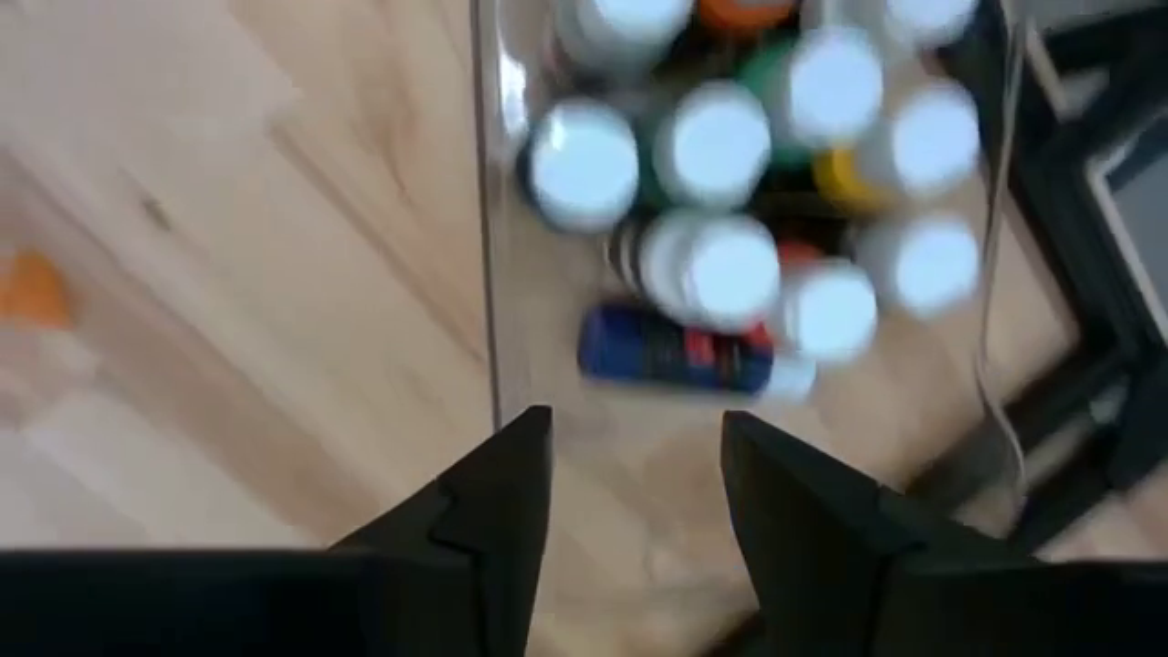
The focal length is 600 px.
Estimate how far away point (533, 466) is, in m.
0.084
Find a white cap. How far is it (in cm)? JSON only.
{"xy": [586, 170], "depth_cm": 14.8}
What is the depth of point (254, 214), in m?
0.231
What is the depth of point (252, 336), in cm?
24.0
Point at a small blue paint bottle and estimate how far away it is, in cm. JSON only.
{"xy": [639, 347], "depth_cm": 23.9}
